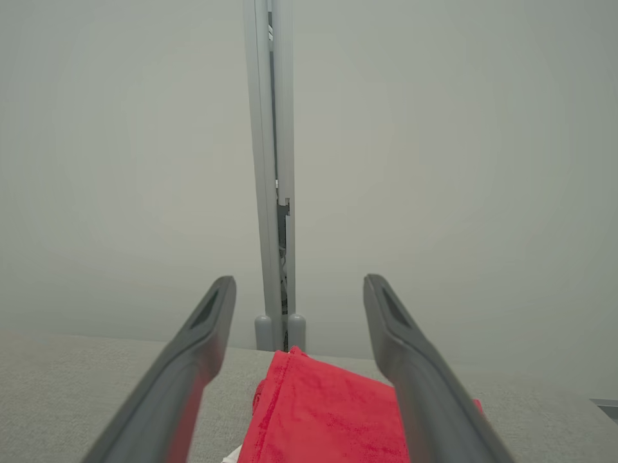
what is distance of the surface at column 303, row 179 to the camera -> 570 millimeters.
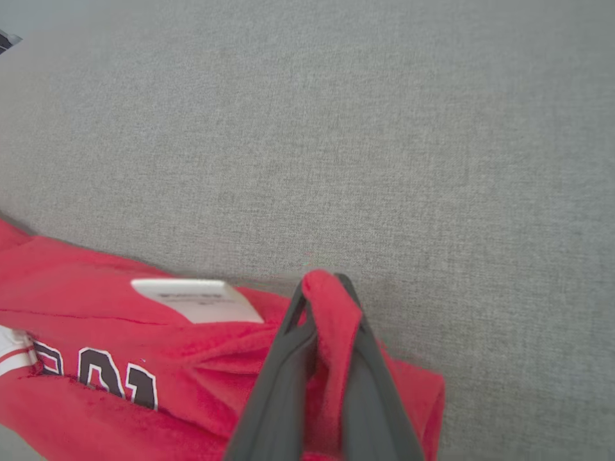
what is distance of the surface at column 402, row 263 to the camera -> 139 millimeters.
